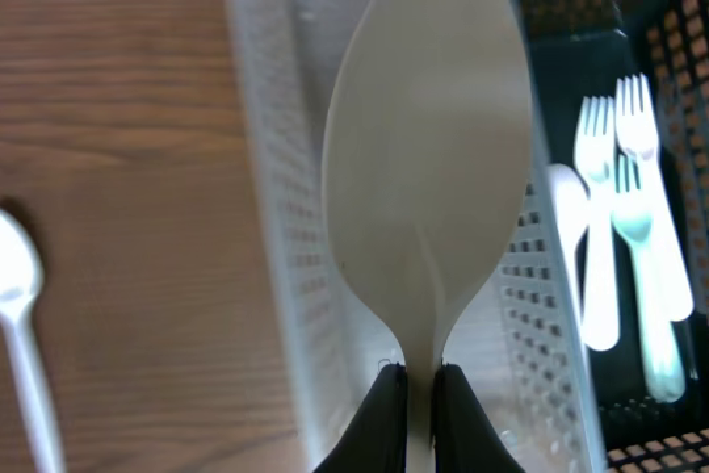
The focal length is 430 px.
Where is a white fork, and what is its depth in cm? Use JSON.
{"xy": [638, 138], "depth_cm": 27.3}
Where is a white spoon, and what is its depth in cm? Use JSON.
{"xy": [16, 267], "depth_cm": 25.4}
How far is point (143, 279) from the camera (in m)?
0.27
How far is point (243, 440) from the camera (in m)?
0.27
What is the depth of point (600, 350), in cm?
27.0
